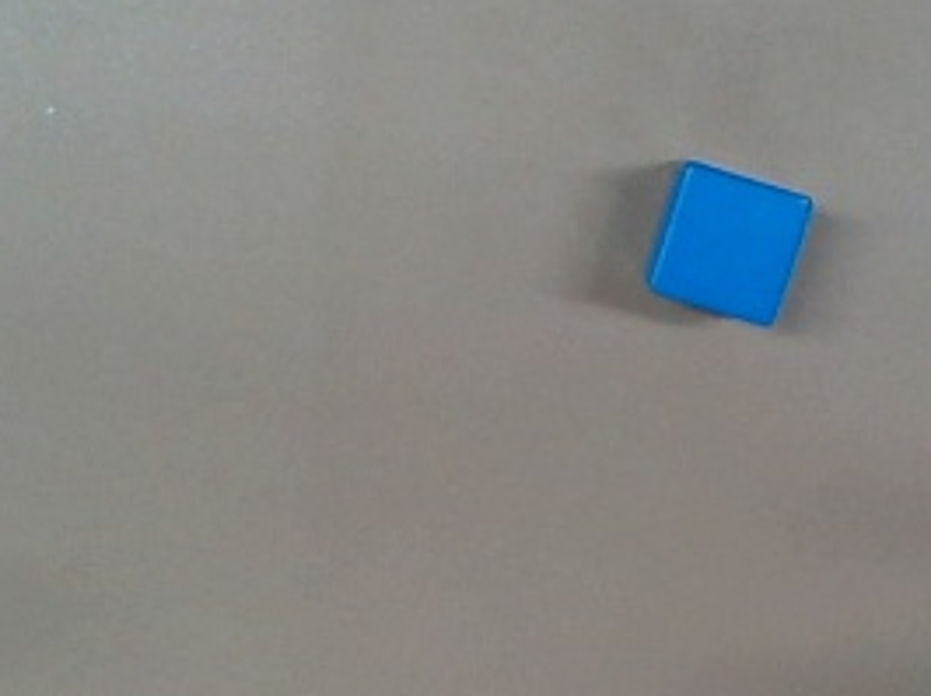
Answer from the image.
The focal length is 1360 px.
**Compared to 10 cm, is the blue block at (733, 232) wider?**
No.

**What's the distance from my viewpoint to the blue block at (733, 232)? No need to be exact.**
50 cm.

